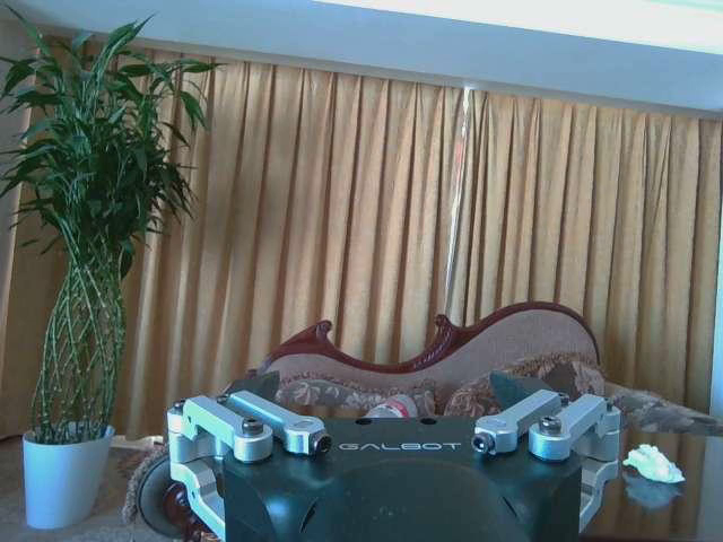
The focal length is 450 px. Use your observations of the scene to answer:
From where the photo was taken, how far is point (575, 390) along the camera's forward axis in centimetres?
186.6

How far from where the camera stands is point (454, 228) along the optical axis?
271.9 cm

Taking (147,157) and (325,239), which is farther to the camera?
(325,239)

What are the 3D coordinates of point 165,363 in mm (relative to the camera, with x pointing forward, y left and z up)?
(2594, 1152, -505)

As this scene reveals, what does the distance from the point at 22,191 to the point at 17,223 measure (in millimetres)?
193

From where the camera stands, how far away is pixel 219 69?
260.1 cm

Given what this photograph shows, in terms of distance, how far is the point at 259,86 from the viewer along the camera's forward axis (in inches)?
104.90

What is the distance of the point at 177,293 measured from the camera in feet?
8.527

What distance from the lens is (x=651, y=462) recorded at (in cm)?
70.0

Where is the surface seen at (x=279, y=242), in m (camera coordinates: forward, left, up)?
(2.665, 0.497, 0.206)

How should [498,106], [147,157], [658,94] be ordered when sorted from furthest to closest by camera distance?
[498,106] → [658,94] → [147,157]

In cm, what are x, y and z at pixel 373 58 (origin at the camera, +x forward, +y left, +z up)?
(235.9, -5.6, 116.3)

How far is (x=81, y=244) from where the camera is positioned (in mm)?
1871

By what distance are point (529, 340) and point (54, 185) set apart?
7.108ft

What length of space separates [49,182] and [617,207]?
3.097 meters

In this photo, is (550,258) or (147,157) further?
(550,258)

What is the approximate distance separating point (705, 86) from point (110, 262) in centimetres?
305.0

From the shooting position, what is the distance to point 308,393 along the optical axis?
1.812 metres

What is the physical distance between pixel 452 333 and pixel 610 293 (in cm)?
133.5

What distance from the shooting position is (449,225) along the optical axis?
271.8cm

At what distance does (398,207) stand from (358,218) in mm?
249

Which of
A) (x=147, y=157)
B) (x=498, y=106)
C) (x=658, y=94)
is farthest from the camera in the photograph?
(x=498, y=106)
